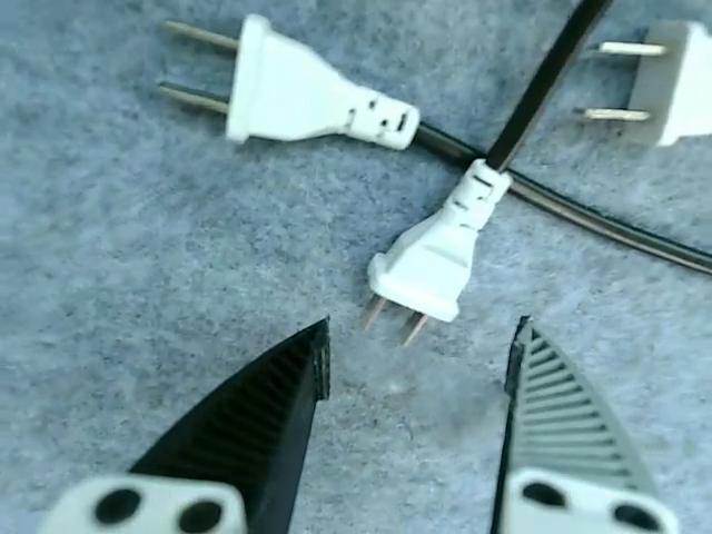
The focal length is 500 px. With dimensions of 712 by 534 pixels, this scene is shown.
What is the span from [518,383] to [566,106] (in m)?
0.062

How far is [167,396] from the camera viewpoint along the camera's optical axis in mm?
155

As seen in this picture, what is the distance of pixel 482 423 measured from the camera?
0.537ft

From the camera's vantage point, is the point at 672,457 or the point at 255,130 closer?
the point at 255,130

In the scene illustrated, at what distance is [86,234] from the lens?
12.6 centimetres

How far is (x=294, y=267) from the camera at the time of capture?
13.2cm

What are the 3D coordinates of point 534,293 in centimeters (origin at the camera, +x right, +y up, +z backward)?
(4.9, -0.7, -13.8)

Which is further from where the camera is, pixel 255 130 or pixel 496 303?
pixel 496 303

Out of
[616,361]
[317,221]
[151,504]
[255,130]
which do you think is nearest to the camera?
[151,504]

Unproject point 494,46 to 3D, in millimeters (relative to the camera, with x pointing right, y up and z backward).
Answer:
(29, 46, -106)

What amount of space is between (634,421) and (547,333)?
0.168ft

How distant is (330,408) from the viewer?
0.159 m

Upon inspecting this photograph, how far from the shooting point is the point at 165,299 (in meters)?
0.137

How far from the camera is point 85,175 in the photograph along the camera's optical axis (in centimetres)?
11.8

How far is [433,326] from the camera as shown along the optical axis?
0.143 metres

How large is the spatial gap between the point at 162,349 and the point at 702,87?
14.6cm

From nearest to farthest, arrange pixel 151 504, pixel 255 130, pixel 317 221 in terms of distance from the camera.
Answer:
pixel 151 504, pixel 255 130, pixel 317 221

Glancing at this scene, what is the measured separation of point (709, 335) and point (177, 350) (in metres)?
0.154

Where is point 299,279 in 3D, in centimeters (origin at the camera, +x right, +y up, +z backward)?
(-1.5, -0.3, -13.4)

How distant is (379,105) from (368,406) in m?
0.095

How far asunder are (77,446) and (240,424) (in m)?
0.104

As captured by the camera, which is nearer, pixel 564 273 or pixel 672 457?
pixel 564 273

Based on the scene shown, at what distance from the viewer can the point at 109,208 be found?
123 mm
